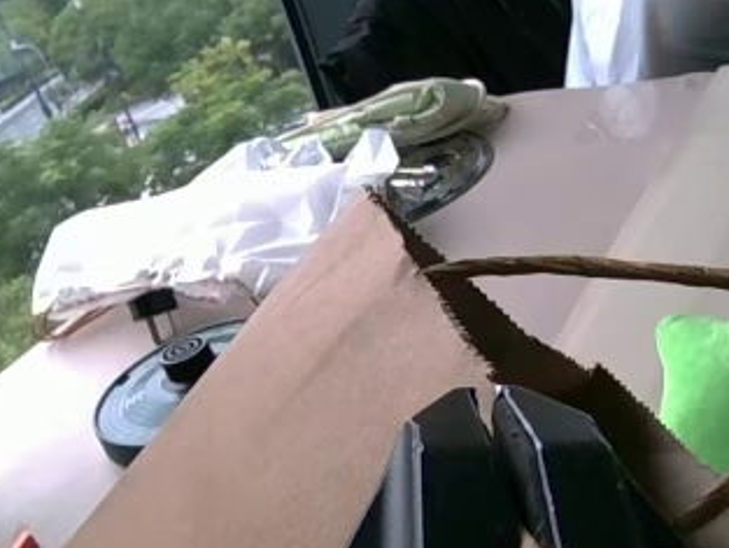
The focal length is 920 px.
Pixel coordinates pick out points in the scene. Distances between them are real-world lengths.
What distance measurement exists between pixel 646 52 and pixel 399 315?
0.73m

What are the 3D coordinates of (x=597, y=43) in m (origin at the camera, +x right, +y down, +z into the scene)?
(0.213, -0.209, 0.852)

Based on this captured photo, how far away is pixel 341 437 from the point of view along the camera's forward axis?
132mm

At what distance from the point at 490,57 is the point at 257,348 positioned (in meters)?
0.91

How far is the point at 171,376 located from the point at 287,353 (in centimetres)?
31.6

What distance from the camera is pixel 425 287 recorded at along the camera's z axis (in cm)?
13.6

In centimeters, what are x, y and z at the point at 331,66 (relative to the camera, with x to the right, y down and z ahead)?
(-3.2, -21.2, 97.6)

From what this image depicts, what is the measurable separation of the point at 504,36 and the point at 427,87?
1.215ft

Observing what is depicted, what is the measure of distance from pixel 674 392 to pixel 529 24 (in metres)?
0.83

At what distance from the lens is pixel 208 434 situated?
17.2 centimetres

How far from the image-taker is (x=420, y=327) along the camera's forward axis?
0.13 m

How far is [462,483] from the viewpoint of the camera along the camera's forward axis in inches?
2.72

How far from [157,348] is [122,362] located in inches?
1.41

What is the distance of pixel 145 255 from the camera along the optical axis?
590 mm

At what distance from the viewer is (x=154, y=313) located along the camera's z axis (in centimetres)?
56.2

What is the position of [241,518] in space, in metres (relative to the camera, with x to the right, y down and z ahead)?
(-0.019, 0.038, 0.142)

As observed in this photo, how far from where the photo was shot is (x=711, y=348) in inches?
11.63

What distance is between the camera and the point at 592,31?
33.92 inches
